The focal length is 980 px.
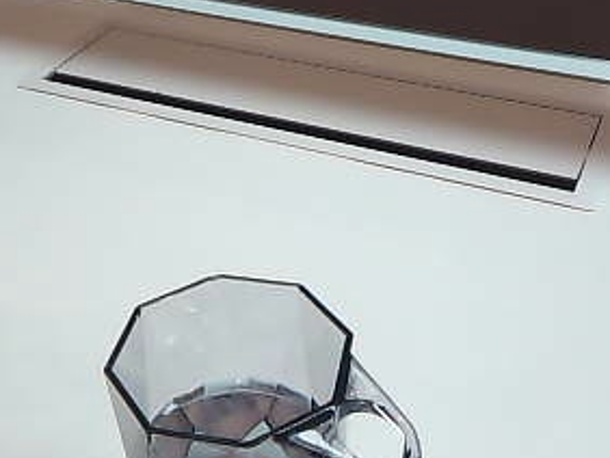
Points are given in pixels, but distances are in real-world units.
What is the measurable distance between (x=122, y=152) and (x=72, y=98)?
8.2cm

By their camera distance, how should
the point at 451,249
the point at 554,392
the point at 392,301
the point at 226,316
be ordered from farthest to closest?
the point at 451,249 → the point at 392,301 → the point at 554,392 → the point at 226,316

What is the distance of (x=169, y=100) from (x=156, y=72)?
4.2cm

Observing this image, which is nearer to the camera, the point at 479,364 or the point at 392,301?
the point at 479,364

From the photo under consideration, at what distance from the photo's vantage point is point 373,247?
0.536 meters

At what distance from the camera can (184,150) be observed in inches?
24.29

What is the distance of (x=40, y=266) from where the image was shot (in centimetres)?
52.2

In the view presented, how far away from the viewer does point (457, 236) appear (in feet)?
1.783

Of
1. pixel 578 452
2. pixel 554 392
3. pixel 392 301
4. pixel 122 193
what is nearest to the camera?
pixel 578 452

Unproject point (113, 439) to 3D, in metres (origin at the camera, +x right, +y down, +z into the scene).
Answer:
(-0.083, 0.092, 0.427)

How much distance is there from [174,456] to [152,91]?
1.367 ft

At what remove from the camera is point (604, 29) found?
0.650 metres

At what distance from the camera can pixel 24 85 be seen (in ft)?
2.255

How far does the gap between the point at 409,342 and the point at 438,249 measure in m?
0.076

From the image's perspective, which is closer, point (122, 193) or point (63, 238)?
point (63, 238)

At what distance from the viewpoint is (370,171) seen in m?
0.596

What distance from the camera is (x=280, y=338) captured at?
14.28 inches

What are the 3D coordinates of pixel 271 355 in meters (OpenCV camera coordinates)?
(-0.013, 0.047, 0.369)

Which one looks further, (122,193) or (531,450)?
(122,193)

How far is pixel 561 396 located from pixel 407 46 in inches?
13.87

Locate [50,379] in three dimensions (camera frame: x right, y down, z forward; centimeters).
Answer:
(-11.8, 7.0, 45.5)

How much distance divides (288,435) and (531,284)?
250 mm

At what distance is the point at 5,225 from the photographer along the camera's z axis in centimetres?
55.3
